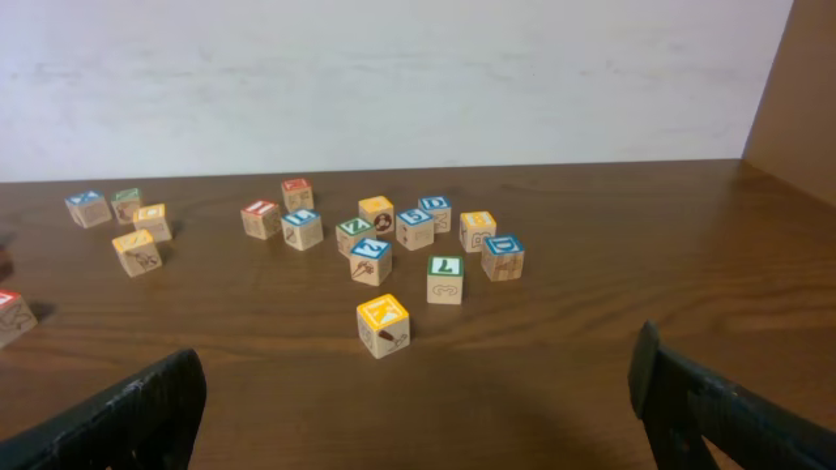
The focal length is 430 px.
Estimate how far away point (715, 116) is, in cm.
61.9
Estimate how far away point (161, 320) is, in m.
0.357
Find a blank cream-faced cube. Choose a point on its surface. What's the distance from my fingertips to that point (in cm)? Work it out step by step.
Where the fingertips would meet: pixel (413, 388), depth: about 9.5 cm
Blank cream-faced cube: pixel (88, 208), depth: about 48.5 cm
Forward = object depth - fingertip depth = 48.5 - 9.5 = 39.0 cm
Right of the fingertips: about -37.6 cm
Down from the fingertips: about -6.4 cm
Total distance = sqrt(forward^2 + right^2 + down^2) = sqrt(39.0^2 + (-37.6)^2 + (-6.4)^2) = 54.6 cm
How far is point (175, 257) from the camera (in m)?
0.436
